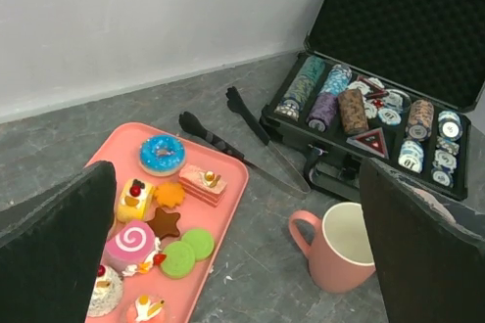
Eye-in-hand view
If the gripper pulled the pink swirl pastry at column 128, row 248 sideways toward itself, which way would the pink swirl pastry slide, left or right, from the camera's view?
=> right
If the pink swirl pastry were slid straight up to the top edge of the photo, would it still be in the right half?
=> no
